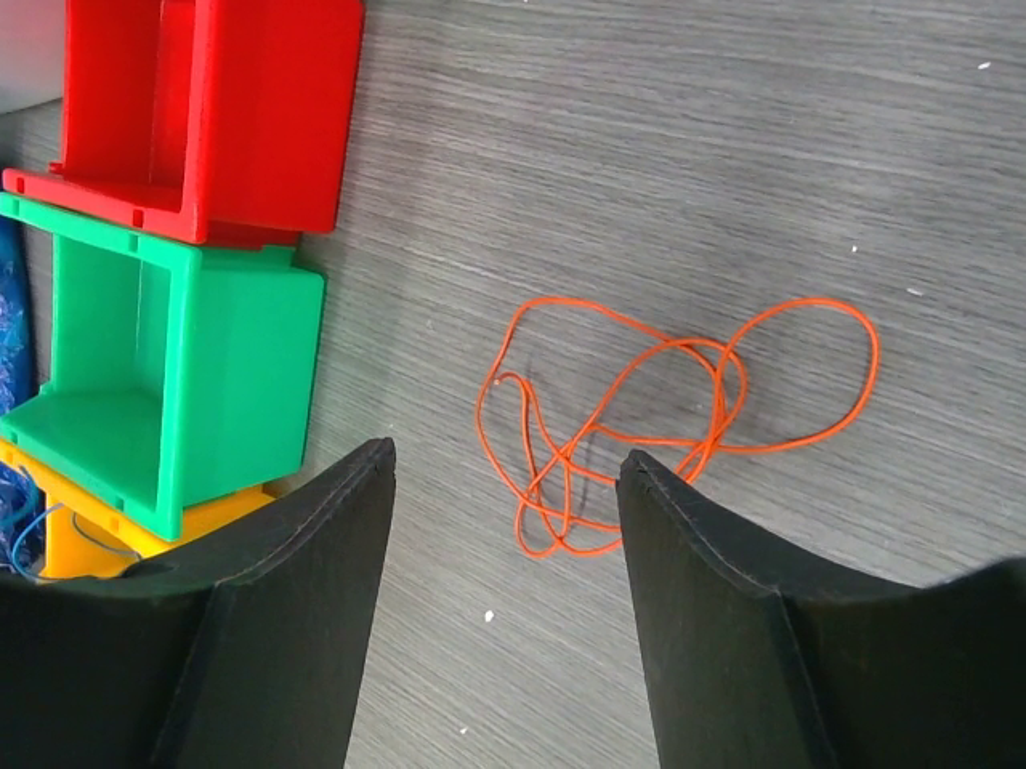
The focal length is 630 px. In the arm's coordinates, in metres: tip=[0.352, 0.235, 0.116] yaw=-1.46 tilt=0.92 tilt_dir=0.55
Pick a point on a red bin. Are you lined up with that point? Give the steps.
Red bin: pixel (209, 108)
Spot straight below the gripper: (635, 416)
Error right in the image ≈ -0.129 m
Error up in the image ≈ 0.109 m
Image right, in the arm's axes = (cos(yaw), sin(yaw)) = (cos(-1.46), sin(-1.46)) = (0.111, -0.994)
Image up, in the arm's axes = (-sin(yaw), cos(yaw)) = (0.994, 0.111)
Move = error right × image right + error up × image up = -0.129 × (0.111, -0.994) + 0.109 × (0.994, 0.111) = (0.094, 0.140) m
Target = tip + move = (0.352, 0.235) + (0.094, 0.140) = (0.446, 0.375) m
Length of the move = √(0.094² + 0.140²) = 0.169 m
Lined up (within 0.02 m)? 0.169 ≥ 0.02, so no
